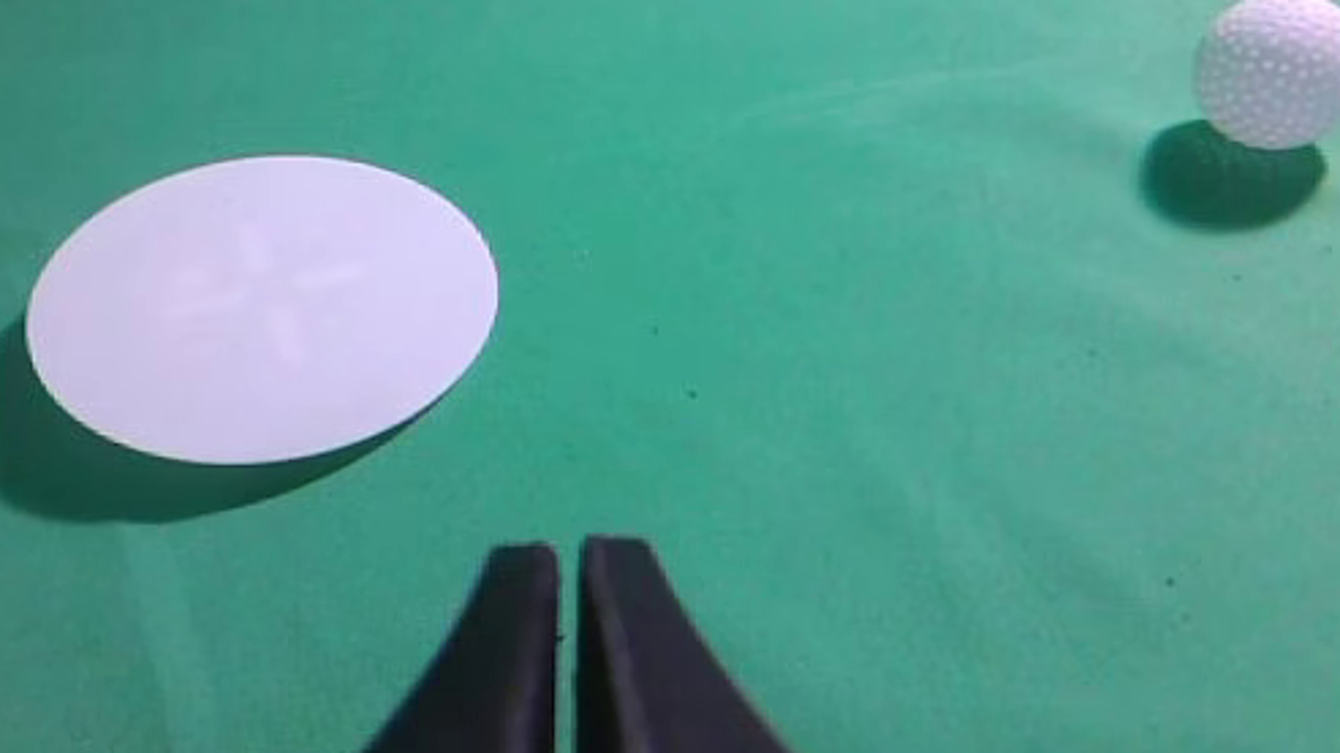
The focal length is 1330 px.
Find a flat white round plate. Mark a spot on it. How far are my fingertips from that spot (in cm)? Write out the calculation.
Where the fingertips would meet: at (574, 644), depth ≈ 12.0 cm
Flat white round plate: at (265, 303), depth ≈ 34.7 cm
Ahead = object depth - fingertip depth = 34.7 - 12.0 = 22.7 cm
Right of the fingertips ≈ -7.6 cm
Down from the fingertips ≈ -2.9 cm
Total distance = sqrt(ahead^2 + right^2 + down^2) = sqrt(22.7^2 + (-7.6)^2 + (-2.9)^2) = 24.1 cm
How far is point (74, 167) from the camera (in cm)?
42.3
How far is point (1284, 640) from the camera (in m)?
0.247
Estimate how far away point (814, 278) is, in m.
0.340
